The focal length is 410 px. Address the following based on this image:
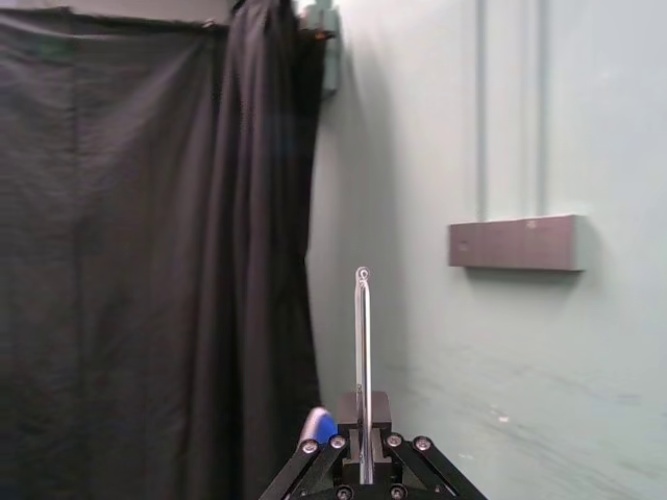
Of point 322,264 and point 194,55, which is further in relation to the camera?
point 322,264

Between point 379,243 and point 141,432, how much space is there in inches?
33.84

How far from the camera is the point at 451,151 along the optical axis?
88.5 centimetres

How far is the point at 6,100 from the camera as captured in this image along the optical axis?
1.107m

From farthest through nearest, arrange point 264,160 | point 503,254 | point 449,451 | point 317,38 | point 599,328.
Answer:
point 317,38 > point 264,160 > point 449,451 > point 503,254 > point 599,328

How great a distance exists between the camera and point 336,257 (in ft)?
4.430

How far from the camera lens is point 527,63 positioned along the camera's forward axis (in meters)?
0.721

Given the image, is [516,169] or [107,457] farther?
[107,457]

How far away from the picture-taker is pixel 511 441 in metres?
0.755

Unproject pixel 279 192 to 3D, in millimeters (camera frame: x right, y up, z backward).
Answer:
(-149, 167, -1061)

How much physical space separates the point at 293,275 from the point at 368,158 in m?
0.396

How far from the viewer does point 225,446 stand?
1073 millimetres

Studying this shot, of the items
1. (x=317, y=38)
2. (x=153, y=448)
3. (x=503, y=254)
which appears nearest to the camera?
(x=503, y=254)

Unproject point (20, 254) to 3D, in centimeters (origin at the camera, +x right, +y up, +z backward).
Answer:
(-86.2, 0.5, -110.4)

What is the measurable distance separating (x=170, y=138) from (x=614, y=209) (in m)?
1.107

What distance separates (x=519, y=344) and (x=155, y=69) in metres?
1.202

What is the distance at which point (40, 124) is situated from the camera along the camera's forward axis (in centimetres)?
112.1

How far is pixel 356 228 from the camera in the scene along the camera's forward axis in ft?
4.055

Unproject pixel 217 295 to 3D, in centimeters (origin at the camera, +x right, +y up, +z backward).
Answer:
(-31.7, -10.2, -108.1)

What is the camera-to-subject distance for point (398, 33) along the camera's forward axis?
1.048 metres

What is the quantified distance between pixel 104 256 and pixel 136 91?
0.486 meters

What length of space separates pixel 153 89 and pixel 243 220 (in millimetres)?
514

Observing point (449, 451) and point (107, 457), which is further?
point (107, 457)
